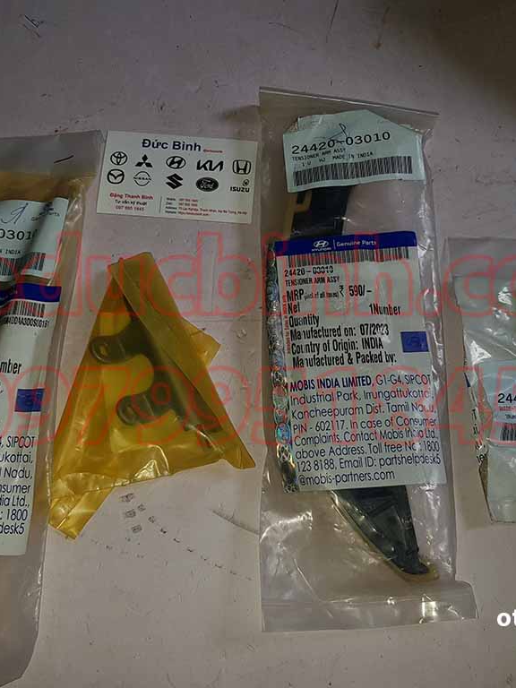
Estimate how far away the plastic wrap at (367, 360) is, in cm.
37.3
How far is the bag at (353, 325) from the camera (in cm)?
37.3
